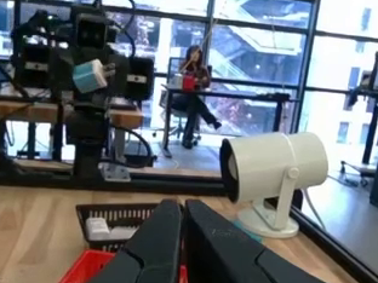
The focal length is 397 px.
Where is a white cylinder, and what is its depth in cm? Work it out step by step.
Position in the image: (274, 168)
Endpoints: (272, 133), (276, 237)
Size in the image = sqrt((276 - 272)**2 + (237 - 133)**2) = 104 px
Physical size ~ 16.5 cm
Distance = focal length * physical size / size in the image = 397 * 16.5 / 104 = 63.0 cm
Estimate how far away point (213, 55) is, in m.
4.405
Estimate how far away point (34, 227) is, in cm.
58.1
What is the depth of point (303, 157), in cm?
60.7
